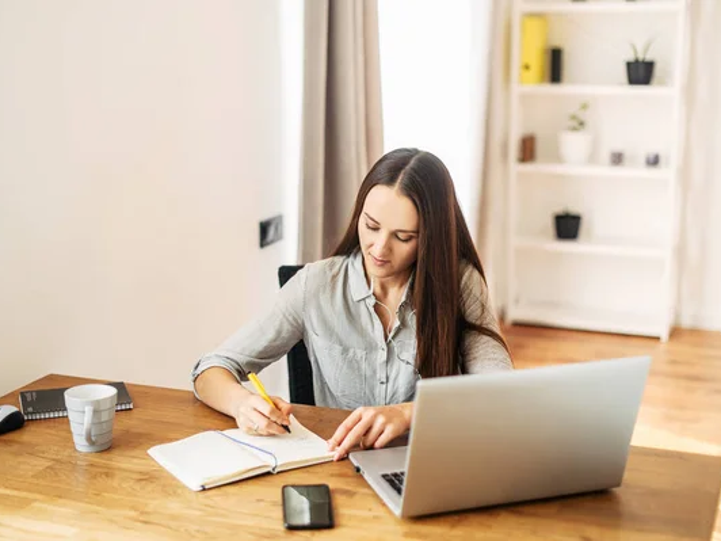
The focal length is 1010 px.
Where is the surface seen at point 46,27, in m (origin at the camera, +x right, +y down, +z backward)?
(-0.63, -0.48, -2.02)

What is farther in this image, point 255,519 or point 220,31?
point 220,31

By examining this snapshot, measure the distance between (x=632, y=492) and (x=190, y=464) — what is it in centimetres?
66

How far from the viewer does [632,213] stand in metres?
4.81

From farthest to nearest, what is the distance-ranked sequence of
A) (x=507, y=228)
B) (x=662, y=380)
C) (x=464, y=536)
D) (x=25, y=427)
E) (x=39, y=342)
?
(x=507, y=228) > (x=662, y=380) > (x=39, y=342) > (x=25, y=427) > (x=464, y=536)

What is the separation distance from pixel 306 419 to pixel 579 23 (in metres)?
3.46

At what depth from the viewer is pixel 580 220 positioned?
188 inches

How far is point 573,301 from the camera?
4.99m

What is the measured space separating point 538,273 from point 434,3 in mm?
1590

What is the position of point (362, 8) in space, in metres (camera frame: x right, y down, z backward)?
(0.01, -0.79, -3.04)

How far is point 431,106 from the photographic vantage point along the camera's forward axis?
4.06 m

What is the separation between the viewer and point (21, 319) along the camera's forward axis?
79.3 inches

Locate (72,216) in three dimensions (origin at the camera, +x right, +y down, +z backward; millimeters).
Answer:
(-611, -115, -2141)

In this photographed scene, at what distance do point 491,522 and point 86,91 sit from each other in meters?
1.31

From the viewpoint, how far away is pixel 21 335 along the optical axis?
6.62 feet

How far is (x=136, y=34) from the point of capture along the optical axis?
7.62 feet

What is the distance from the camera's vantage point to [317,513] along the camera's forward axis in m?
1.37

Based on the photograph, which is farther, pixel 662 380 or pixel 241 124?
pixel 662 380

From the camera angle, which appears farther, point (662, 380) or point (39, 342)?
point (662, 380)

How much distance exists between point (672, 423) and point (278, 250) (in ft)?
4.98

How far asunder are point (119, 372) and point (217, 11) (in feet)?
3.26

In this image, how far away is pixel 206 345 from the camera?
278 centimetres

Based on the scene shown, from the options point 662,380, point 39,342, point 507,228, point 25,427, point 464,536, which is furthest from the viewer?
point 507,228
